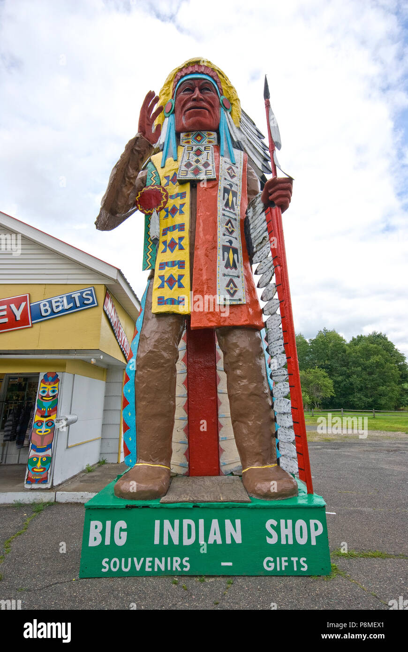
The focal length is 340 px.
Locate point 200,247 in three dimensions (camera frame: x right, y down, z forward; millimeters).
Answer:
(-34, -661, 2850)

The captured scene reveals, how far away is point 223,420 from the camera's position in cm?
320

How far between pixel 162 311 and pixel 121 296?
3848 millimetres

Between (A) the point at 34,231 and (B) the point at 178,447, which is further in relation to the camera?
(A) the point at 34,231

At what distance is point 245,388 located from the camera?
2605mm

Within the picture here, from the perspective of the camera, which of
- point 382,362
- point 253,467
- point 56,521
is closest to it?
point 253,467

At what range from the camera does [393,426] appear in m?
16.9

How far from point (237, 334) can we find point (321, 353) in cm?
4336

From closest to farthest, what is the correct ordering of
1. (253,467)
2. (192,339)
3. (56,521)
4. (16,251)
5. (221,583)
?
(221,583)
(253,467)
(192,339)
(56,521)
(16,251)

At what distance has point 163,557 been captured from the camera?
212cm

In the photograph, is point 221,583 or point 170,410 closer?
point 221,583

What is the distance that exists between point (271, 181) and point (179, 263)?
0.98 meters

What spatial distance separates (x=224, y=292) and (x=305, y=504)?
1.58 metres

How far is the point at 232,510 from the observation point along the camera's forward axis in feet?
7.06

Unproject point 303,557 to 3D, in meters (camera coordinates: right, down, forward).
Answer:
(0.62, 1.44, 2.10)

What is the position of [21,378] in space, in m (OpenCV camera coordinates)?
(-3.93, 1.14, 7.31)

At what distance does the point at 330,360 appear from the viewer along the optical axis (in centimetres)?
4172

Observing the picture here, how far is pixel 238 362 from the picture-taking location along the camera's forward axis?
266cm

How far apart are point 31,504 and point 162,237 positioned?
12.9 ft

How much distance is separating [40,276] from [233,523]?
4.74 m

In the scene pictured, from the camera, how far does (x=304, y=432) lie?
2238mm

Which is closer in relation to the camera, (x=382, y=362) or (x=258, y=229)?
(x=258, y=229)

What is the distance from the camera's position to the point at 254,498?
225 cm
